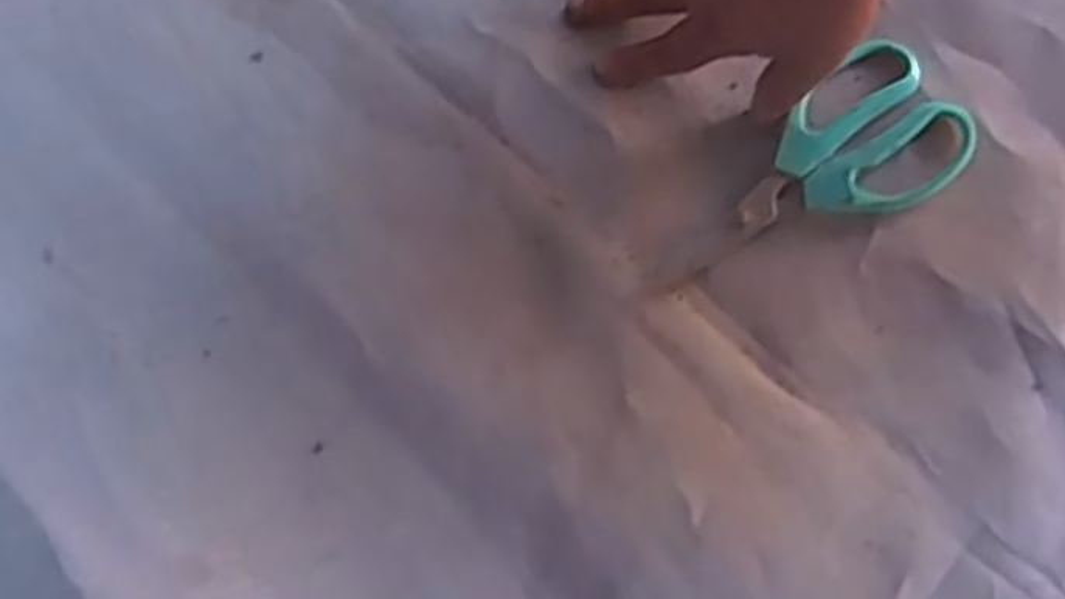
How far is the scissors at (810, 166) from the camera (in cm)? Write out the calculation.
Opposite edges: (648, 294), (908, 47)
Physical size parallel to the image plane ≈ 18.3 cm
Apparent size = sqrt((908 - 648)^2 + (294 - 47)^2) = 359 px
Focal length ≈ 1090 px
Depth = focal length * physical size / apparent size = 1090 * 18.3 / 359 = 55.6 cm
